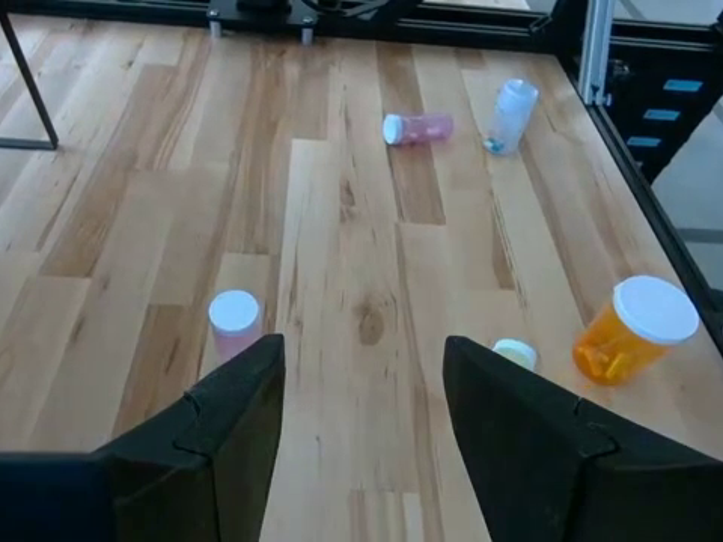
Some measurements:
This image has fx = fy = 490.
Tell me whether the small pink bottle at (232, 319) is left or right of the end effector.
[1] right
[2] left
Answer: [2] left
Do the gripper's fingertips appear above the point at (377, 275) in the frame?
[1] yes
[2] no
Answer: [2] no
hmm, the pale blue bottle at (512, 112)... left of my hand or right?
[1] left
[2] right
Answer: [2] right
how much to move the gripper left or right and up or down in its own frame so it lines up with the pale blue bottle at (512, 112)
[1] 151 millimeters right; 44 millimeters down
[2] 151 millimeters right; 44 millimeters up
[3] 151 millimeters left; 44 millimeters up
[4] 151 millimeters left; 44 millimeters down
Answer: [2] 151 millimeters right; 44 millimeters up
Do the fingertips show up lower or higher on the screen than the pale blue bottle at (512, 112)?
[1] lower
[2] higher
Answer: [1] lower
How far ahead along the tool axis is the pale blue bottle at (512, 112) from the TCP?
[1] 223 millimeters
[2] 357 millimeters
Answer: [2] 357 millimeters
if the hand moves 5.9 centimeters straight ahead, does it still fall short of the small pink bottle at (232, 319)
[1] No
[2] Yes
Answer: [2] Yes
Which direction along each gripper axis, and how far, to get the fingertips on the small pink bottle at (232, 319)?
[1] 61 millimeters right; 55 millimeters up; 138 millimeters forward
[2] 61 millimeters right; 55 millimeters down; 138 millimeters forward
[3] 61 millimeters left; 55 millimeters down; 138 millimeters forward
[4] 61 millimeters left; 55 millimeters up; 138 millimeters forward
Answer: [3] 61 millimeters left; 55 millimeters down; 138 millimeters forward
